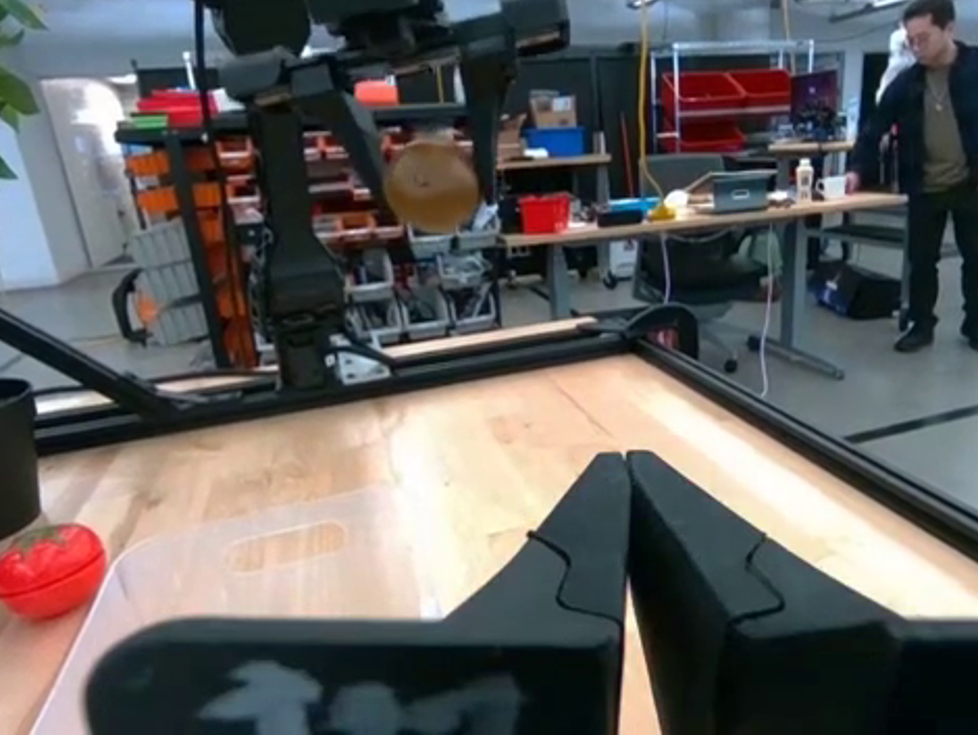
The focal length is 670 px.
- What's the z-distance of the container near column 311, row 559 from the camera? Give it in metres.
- Somewhere near 0.437 metres.
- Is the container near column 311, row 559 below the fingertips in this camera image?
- Yes.
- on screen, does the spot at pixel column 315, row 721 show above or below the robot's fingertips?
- In the shot, the spot at pixel column 315, row 721 is below the robot's fingertips.
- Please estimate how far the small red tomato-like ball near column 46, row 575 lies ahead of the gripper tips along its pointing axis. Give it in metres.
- 0.216 metres along the approach axis.
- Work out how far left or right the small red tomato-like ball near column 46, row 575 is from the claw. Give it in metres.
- 0.302 metres to the left.
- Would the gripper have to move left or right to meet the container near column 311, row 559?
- Confirmed: left.
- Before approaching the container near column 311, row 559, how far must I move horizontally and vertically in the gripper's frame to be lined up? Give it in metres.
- Go 0.172 metres to the left and 0.218 metres down.
